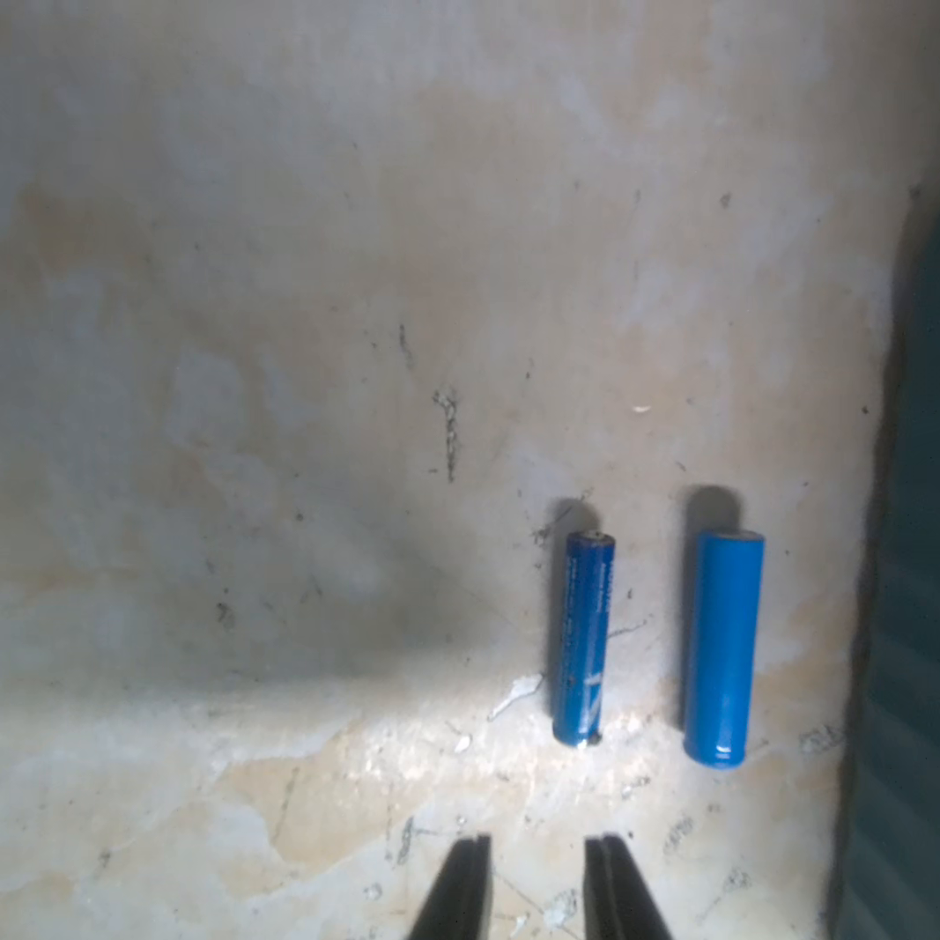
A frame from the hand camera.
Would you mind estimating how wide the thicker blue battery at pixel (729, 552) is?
0.5 inches.
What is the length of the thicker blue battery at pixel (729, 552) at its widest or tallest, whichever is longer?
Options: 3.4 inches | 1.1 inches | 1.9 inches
1.9 inches
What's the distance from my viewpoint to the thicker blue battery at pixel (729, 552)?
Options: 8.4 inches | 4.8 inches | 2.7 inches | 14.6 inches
4.8 inches
